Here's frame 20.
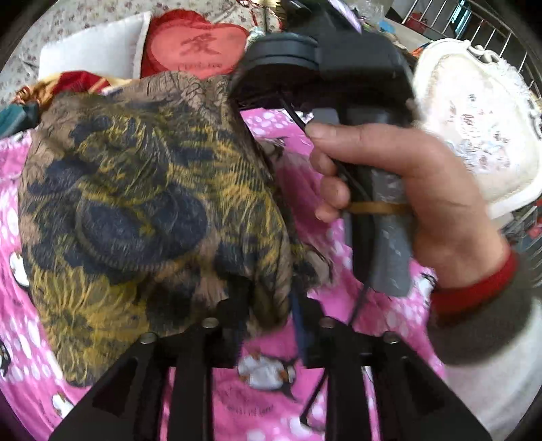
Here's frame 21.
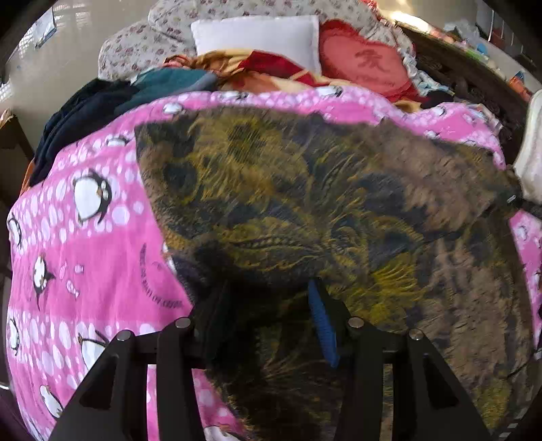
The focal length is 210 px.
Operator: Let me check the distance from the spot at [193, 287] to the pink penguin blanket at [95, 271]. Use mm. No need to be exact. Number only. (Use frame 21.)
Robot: 99
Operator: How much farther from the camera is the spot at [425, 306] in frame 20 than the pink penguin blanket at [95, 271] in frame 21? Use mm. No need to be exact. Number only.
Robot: 122
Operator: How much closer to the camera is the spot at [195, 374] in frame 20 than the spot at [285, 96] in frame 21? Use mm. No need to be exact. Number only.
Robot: 271
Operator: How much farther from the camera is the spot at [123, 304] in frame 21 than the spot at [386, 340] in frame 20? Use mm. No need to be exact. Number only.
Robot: 51
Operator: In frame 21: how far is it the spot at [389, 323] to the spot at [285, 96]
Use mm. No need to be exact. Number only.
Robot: 371
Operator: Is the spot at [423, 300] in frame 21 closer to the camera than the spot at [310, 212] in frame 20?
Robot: Yes.
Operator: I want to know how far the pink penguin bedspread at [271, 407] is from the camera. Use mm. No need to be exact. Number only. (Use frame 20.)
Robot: 114
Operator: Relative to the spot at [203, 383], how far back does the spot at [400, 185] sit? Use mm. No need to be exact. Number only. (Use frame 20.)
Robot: 35
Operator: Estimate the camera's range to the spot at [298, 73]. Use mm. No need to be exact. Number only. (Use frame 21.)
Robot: 421
